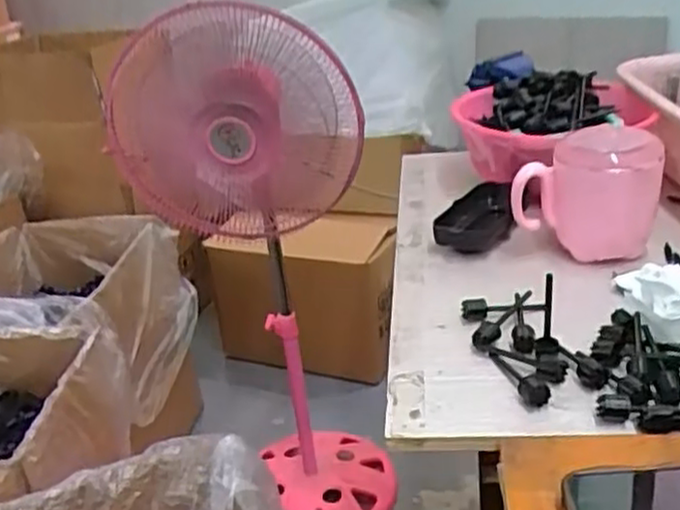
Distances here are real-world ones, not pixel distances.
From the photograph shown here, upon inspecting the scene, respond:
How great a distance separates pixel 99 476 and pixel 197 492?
0.11 meters

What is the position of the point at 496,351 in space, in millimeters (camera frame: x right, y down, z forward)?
(101, 63, 480)

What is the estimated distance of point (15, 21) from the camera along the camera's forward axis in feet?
8.05

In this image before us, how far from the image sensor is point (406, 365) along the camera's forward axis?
48.4 cm

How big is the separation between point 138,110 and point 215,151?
0.500 feet

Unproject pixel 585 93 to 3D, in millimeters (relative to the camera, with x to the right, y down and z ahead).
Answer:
(229, -150, 697)

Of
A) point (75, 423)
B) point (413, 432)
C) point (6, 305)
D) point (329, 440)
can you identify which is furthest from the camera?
point (329, 440)

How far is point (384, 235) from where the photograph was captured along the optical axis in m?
1.57

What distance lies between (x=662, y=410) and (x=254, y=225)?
0.76 meters

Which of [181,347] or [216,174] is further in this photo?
[181,347]

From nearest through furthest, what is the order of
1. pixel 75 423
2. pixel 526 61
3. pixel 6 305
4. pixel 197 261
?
pixel 526 61 < pixel 75 423 < pixel 6 305 < pixel 197 261

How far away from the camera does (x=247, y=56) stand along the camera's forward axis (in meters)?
0.98

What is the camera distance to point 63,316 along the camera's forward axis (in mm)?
1144

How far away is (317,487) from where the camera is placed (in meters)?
1.32

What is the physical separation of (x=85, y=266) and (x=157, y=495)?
0.84 metres

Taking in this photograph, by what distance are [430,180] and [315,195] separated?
0.980 ft

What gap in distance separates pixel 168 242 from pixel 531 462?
1.27 m

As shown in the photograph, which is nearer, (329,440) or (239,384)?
(329,440)

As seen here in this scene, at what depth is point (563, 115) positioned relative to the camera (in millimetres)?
677

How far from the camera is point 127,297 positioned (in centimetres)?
142.7

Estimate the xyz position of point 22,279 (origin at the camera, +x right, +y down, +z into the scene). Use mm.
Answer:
(-630, 49, 1511)

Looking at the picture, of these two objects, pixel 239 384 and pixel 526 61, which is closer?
pixel 526 61

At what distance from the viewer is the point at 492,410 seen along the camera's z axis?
436mm
